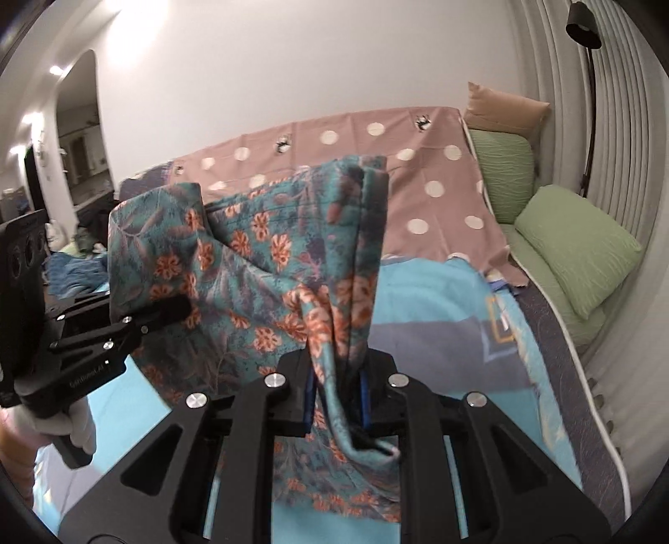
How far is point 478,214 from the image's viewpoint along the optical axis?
777 millimetres

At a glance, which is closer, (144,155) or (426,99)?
(426,99)

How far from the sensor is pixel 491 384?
0.31 metres

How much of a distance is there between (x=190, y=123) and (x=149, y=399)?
4.455 feet

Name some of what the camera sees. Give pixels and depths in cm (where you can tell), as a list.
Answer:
- floor lamp (586,25)
- pink dotted sheet (418,176): 87.0 cm

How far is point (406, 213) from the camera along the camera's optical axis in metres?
0.82

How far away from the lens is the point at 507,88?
81.6 cm

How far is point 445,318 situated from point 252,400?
456 millimetres

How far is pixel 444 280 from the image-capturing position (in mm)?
549

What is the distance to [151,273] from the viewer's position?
12.8cm

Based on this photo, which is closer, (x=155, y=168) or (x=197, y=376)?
(x=197, y=376)

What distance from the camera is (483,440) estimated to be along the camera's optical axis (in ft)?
0.14

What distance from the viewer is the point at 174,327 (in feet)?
0.46

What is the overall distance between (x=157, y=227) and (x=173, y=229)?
1.2cm

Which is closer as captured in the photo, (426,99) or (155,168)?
(426,99)

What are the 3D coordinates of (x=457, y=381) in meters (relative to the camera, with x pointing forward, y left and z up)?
(0.319, -0.179, -0.170)

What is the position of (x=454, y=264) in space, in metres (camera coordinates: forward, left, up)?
(0.596, -0.297, 0.003)

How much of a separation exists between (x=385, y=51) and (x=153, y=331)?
1.29m
